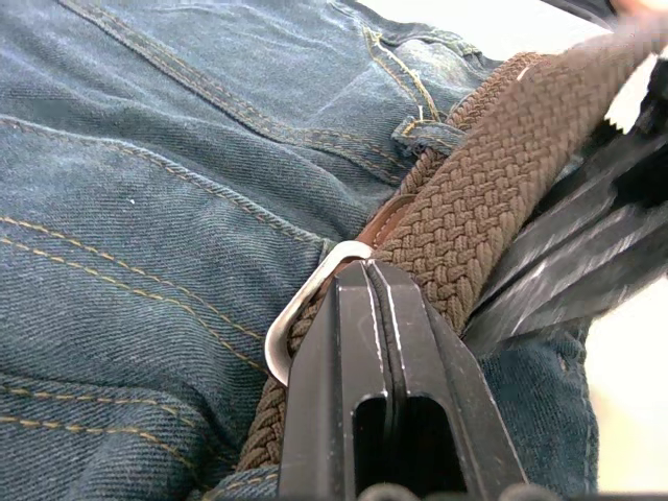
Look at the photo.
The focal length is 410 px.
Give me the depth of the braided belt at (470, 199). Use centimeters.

Around 10.4 cm

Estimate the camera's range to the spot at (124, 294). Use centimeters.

Around 10.2 cm

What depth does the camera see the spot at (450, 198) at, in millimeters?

Around 107 mm

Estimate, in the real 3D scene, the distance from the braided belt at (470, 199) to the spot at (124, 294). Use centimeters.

Around 9.0 cm

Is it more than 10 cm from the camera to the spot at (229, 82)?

Yes

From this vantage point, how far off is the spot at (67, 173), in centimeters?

Around 11.8 cm

